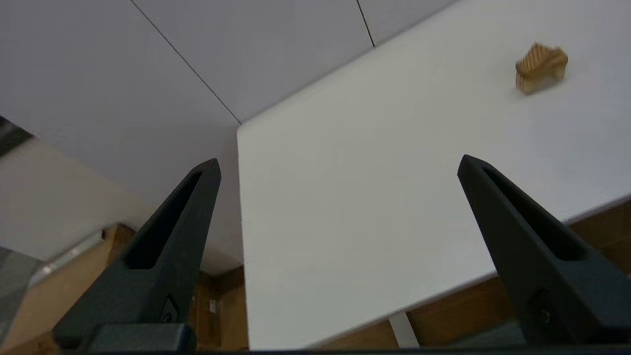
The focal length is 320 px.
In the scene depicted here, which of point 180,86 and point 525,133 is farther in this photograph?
point 180,86

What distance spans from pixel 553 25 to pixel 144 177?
104.5 centimetres

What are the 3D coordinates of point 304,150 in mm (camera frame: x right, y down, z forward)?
(-33, -67, 679)

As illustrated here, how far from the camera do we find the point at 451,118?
1.828 ft

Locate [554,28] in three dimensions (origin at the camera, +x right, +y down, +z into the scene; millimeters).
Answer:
(425, -278, 571)

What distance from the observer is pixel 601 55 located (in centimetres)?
49.9

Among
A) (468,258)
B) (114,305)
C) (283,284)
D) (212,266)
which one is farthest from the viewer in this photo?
(212,266)

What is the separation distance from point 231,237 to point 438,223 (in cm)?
93.2

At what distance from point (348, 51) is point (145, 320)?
798 mm

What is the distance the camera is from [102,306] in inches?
2.54

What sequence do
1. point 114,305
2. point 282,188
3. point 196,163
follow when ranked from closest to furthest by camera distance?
point 114,305
point 282,188
point 196,163

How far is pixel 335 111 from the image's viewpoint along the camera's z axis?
707 millimetres

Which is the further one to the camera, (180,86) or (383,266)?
(180,86)

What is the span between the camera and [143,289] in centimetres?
6.8

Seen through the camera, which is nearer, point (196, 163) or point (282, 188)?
point (282, 188)

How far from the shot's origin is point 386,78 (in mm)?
699

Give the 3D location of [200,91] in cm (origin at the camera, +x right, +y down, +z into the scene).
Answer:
(-29.1, -22.0, 77.1)

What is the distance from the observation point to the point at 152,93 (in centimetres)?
75.2

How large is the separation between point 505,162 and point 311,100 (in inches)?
17.99

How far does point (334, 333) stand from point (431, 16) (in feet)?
2.387

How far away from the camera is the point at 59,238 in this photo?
1.114m

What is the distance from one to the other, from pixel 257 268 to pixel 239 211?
58.9 centimetres

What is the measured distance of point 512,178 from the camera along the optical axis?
1.472 ft
